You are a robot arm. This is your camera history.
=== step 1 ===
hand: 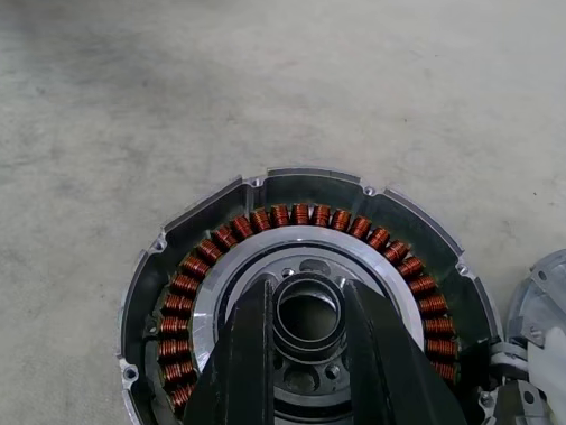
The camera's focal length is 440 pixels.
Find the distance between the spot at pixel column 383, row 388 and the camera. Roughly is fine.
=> 7 cm
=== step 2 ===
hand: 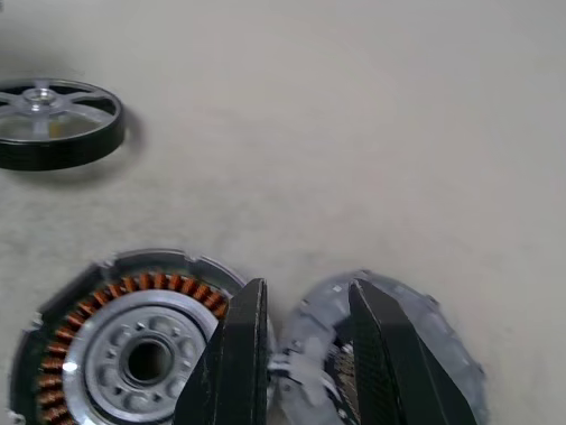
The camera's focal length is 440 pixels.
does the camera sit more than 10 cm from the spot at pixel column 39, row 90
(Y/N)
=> Y
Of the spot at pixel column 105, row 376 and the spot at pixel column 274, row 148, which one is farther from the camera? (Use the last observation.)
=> The spot at pixel column 274, row 148
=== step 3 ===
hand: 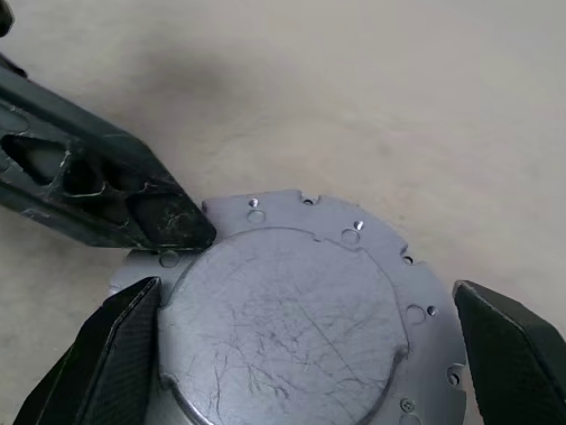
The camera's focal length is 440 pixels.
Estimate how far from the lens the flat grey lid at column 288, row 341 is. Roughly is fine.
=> 9 cm
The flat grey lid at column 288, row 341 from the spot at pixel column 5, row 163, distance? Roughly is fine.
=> 7 cm
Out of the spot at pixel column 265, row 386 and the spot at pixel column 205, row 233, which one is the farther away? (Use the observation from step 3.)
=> The spot at pixel column 205, row 233
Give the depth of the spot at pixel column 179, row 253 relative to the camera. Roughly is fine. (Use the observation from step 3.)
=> 11 cm
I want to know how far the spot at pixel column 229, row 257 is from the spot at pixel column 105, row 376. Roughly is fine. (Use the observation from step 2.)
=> 6 cm
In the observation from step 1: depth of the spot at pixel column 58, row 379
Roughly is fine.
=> 11 cm
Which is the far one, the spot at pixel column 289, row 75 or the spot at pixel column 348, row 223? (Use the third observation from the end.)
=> The spot at pixel column 289, row 75
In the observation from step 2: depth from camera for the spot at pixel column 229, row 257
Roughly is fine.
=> 17 cm
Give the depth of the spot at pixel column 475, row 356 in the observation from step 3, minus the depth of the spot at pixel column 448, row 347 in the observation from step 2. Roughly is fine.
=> -6 cm
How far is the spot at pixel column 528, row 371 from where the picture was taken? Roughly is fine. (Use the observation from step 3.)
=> 7 cm
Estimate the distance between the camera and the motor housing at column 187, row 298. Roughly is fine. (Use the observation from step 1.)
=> 10 cm
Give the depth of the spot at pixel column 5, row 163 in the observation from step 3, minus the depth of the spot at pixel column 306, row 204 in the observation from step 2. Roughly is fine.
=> -11 cm
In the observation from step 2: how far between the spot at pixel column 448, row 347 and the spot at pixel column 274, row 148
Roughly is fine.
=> 12 cm
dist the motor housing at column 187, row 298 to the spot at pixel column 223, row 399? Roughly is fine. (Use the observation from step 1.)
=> 4 cm
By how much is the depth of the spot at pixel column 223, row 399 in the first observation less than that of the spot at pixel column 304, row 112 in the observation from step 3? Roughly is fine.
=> 13 cm
